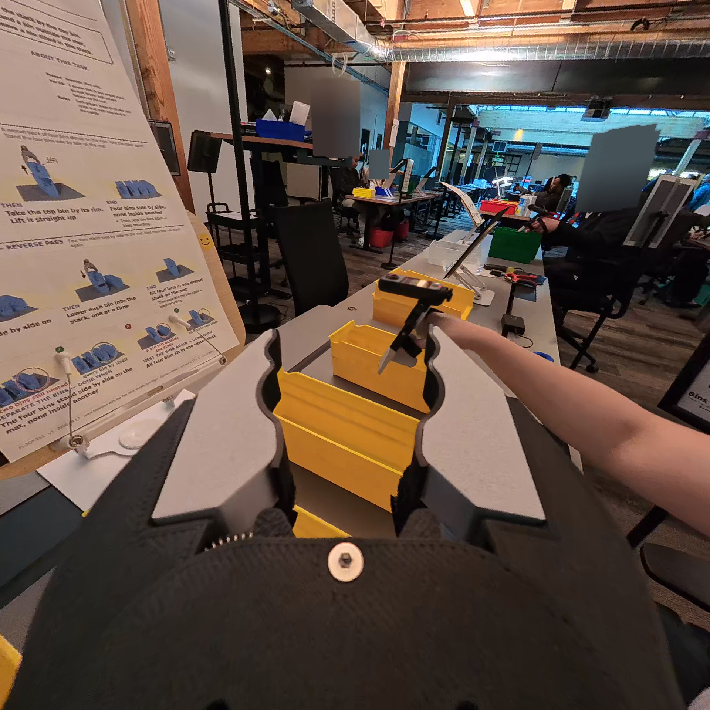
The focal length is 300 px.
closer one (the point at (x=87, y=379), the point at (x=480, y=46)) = The point at (x=87, y=379).
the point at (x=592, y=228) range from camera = 5.7 ft.
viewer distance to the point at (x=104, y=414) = 1.1 ft.
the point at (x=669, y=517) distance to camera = 4.2 ft.
